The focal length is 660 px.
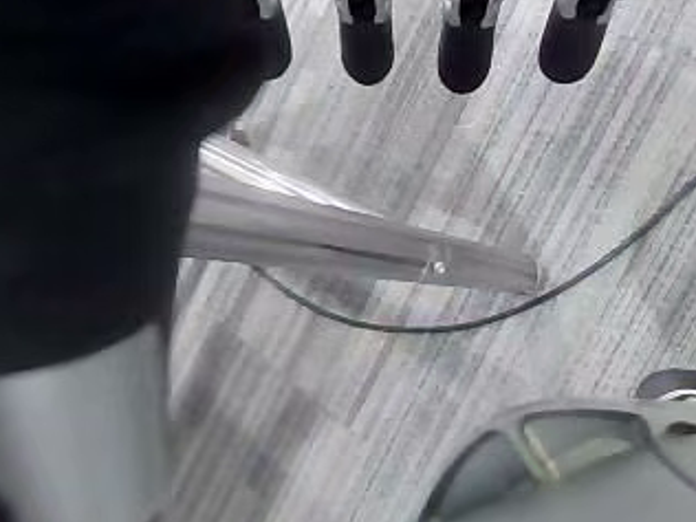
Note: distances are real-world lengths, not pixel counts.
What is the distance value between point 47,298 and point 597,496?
15.2 cm

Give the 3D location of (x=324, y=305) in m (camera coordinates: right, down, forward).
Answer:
(-0.024, 0.046, 0.723)

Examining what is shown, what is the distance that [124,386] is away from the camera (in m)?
0.07

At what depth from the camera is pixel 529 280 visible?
23.17 inches

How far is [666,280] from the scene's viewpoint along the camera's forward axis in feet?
1.81

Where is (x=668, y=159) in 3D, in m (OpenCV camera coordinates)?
(0.277, -0.088, 0.562)

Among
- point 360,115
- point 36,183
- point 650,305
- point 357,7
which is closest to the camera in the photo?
point 36,183

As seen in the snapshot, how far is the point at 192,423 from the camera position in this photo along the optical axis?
0.80m

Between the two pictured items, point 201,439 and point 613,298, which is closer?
point 613,298

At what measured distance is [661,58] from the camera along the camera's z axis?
57.4 centimetres

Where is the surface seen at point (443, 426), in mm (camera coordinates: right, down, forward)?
(90, 153, 636)

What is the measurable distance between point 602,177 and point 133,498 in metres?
0.58

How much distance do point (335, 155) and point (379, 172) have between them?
62mm

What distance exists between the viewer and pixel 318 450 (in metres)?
0.71

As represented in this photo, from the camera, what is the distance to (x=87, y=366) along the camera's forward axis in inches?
2.64

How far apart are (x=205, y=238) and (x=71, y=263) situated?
26.9cm

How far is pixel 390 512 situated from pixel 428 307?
196mm

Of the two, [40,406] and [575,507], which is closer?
[40,406]

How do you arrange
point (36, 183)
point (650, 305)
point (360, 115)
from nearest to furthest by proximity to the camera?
point (36, 183) < point (650, 305) < point (360, 115)

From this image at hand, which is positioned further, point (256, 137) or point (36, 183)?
point (256, 137)

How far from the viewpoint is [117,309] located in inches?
2.59

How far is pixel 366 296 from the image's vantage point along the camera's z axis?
2.284 feet

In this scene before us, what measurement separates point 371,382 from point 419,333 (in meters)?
0.07
